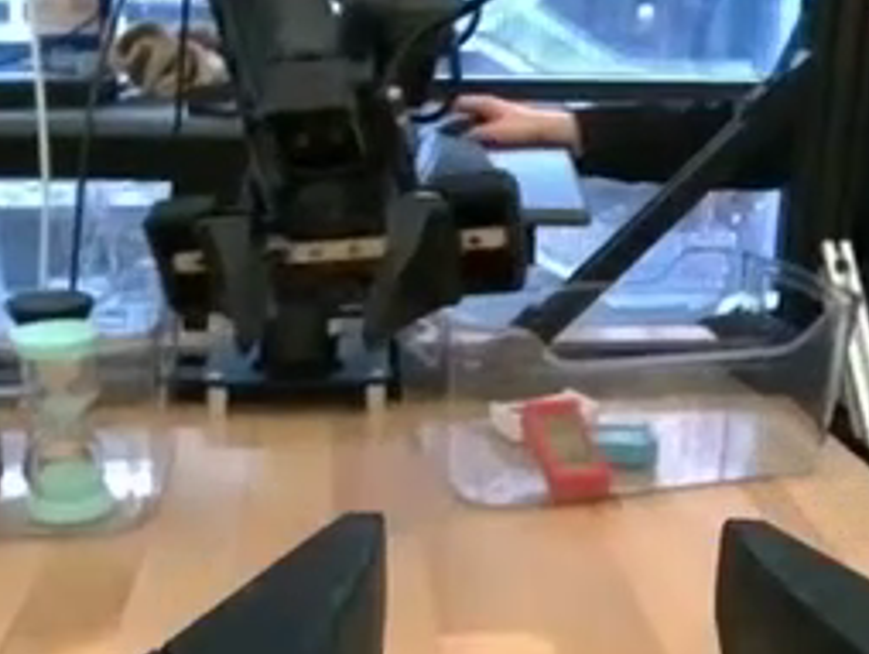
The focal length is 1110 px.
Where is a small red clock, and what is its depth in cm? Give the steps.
Pixel: (552, 422)
Endpoints: (542, 402), (590, 497)
Size in the image = √((590 - 542)² + (497 - 402)²) = 106 px
Physical size ≈ 5.9 cm
Depth = focal length × physical size / size in the image = 1110 × 5.9 / 106 = 61.8 cm
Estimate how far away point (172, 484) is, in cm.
63.3
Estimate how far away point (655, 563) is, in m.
0.552
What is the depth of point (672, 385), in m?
0.628
